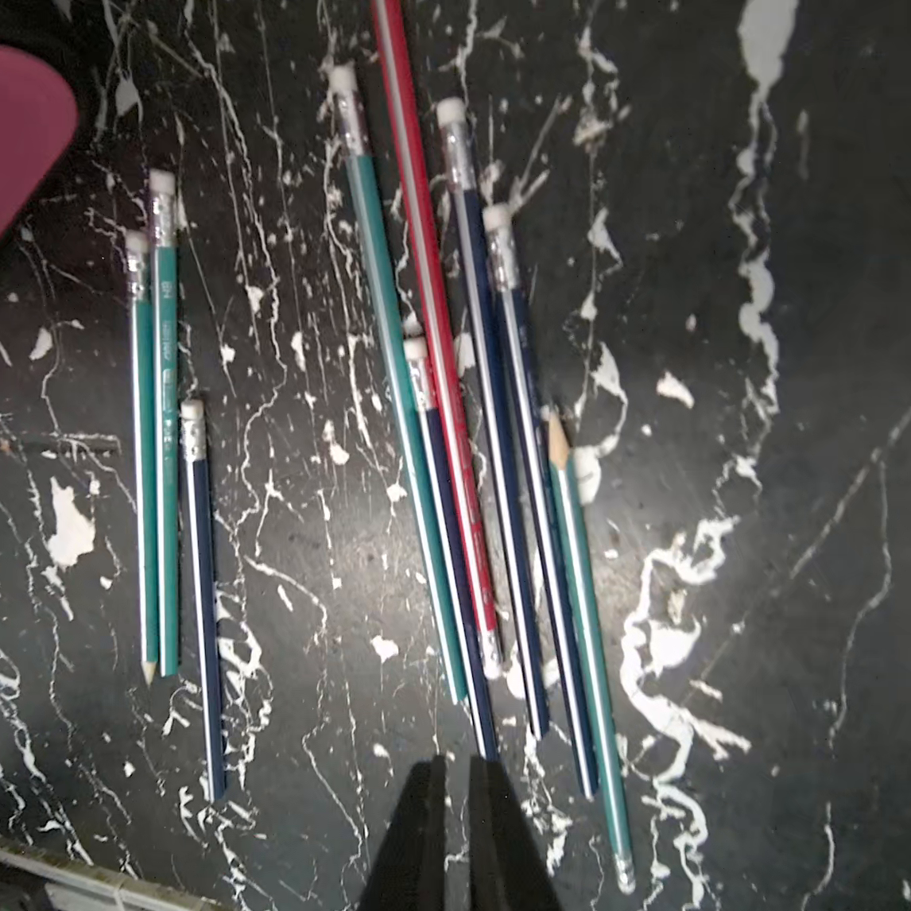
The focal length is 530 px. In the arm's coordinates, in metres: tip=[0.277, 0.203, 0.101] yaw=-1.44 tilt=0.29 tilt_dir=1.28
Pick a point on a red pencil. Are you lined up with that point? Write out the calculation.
Red pencil: pixel (478, 578)
Going straight down, the gripper lands at: (532, 562)
Error right in the picture ≈ -0.017 m
Error up in the picture ≈ -0.008 m
Picture right, in the arm's axes = (cos(yaw), sin(yaw)) = (cos(-1.44), sin(-1.44)) = (0.130, -0.991)
Picture up, in the arm's axes = (-sin(yaw), cos(yaw)) = (0.991, 0.130)
Move = error right * picture right + error up * picture up = -0.017 * (0.130, -0.991) + (-0.008) * (0.991, 0.130) = (-0.010, 0.016) m
New position = tip + move = (0.277, 0.203) + (-0.010, 0.016) = (0.267, 0.219) m
Length of the move = sqrt((-0.010)^2 + 0.016^2) = 0.019 m
Lined up (within 0.02 m)? 0.019 < 0.02, so yes
